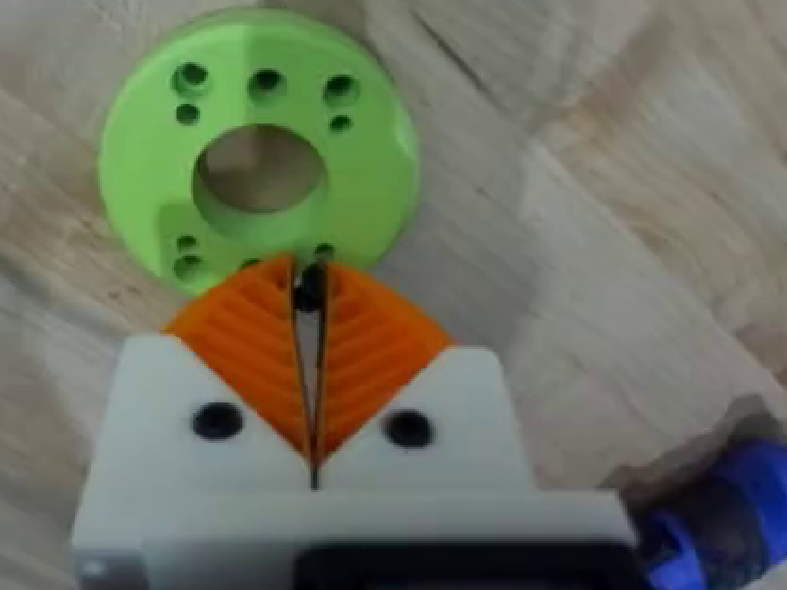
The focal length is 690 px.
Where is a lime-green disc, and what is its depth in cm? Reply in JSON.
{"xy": [255, 66], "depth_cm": 17.2}
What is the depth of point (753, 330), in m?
0.251
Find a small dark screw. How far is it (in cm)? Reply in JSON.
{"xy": [217, 423], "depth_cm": 14.4}
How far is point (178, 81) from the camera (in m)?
0.177
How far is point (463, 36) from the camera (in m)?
0.190
